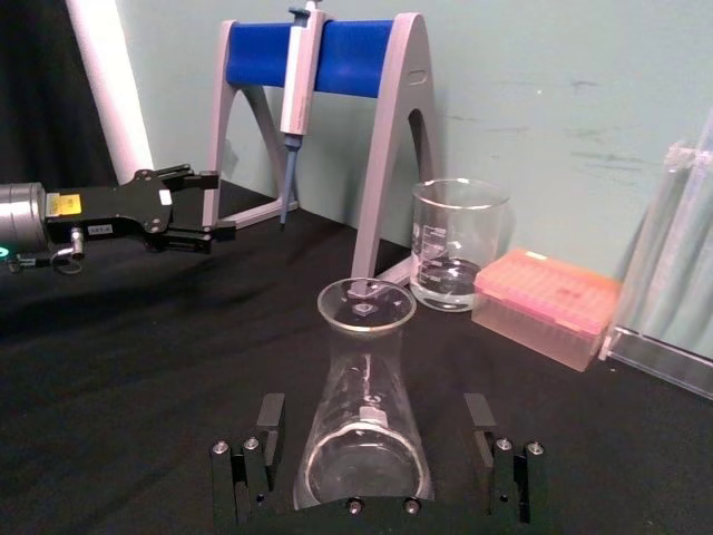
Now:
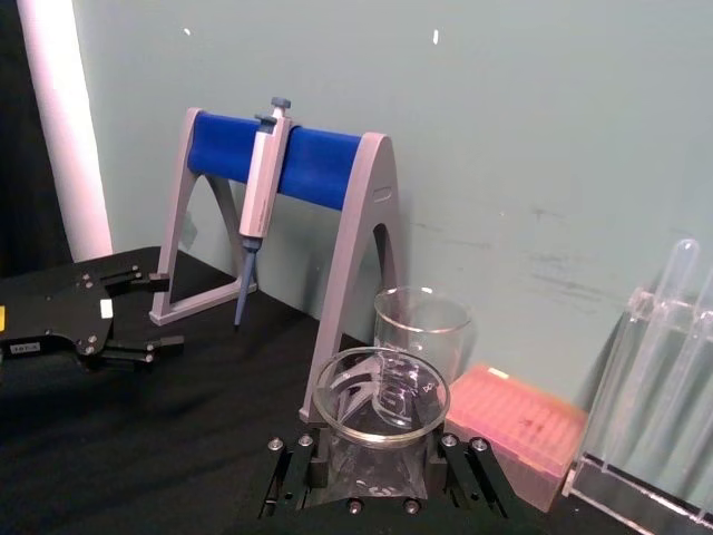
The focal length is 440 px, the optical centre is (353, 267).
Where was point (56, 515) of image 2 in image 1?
[140, 373]
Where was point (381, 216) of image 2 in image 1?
[416, 101]
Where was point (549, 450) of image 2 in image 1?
[587, 312]
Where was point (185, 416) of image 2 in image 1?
[241, 304]
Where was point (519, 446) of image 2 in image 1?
[557, 310]
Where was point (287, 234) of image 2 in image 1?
[324, 147]
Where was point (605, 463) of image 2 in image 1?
[643, 333]
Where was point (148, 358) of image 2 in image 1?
[206, 237]
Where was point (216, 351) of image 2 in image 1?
[264, 256]
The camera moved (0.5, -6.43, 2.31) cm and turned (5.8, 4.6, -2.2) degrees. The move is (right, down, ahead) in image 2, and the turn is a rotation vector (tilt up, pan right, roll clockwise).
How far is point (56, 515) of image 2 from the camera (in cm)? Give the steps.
In image 1: (140, 373)
Lens distortion: small
With the camera's turn undone = (140, 373) rotated by (-5.8, -4.6, 2.2) degrees = (82, 418)
Disparity in y = 418 - 515 = -97 px
Pixels from centre = 418 - 267 = 151 px
Depth = (focal length × move down - pixels from centre × move ahead) / disparity = (440 × (-6.43) - 151 × 2.31) / (-97) = (-2829.2 - 348.81) / (-97) = -3178.01 / (-97) = 32.8 cm
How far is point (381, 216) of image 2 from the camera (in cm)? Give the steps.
In image 1: (416, 101)
Lens distortion: small
With the camera's turn undone = (416, 101) rotated by (-5.8, -4.6, 2.2) degrees = (384, 153)
Disparity in y = 153 - 216 = -63 px
Pixels from centre = 153 - 267 = -114 px
Depth = (focal length × move down - pixels from centre × move ahead) / disparity = (440 × (-6.43) - (-114) × 2.31) / (-63) = (-2829.2 - (-263.34)) / (-63) = -2565.86 / (-63) = 40.7 cm
